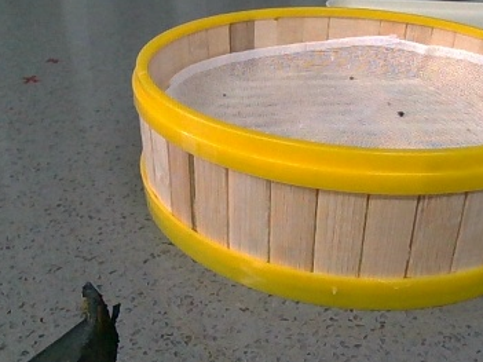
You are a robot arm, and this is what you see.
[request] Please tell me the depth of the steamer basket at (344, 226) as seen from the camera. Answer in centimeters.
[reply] 19.4
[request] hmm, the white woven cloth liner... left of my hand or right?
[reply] right
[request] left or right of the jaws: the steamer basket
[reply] right
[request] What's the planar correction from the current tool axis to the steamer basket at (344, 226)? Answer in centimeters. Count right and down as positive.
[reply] (1.0, 3.1)
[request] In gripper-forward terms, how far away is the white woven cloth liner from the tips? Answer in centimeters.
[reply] 25.1
